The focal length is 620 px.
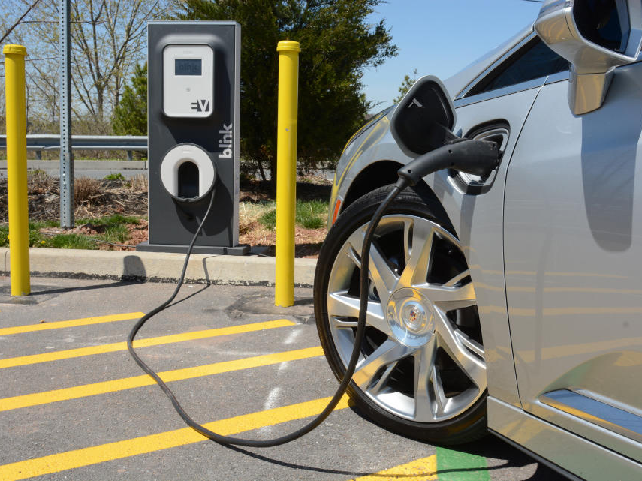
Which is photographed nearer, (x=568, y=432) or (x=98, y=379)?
(x=568, y=432)

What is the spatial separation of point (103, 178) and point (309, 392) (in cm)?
846

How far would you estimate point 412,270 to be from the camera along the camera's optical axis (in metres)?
2.13

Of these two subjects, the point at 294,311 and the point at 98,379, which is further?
the point at 294,311

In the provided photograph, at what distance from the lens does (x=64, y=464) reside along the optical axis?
220 cm

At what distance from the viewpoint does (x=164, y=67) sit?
5129 mm

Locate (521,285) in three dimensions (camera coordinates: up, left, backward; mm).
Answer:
(-123, -548, -1675)

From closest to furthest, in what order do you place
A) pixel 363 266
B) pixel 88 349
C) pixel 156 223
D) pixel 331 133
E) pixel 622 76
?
pixel 622 76, pixel 363 266, pixel 88 349, pixel 156 223, pixel 331 133

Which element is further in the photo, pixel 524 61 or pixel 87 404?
pixel 87 404

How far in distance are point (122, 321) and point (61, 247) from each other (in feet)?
6.59

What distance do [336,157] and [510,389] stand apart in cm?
898

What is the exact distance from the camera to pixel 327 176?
13.3 meters

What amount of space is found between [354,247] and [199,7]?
831 cm

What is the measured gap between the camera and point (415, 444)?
2.32m

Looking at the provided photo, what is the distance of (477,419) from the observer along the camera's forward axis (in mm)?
1994

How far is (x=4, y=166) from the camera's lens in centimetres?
1274

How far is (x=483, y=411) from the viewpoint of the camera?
1966 mm

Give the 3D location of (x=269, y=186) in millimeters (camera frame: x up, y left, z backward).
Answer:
(949, 896, -10848)

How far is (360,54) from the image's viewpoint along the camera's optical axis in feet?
32.6

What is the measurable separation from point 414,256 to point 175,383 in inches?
57.2

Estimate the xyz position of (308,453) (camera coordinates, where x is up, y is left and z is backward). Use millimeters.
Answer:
(-787, 44, -2277)

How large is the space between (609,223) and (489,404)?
0.70 m

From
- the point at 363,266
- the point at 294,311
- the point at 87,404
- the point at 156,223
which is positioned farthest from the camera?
the point at 156,223
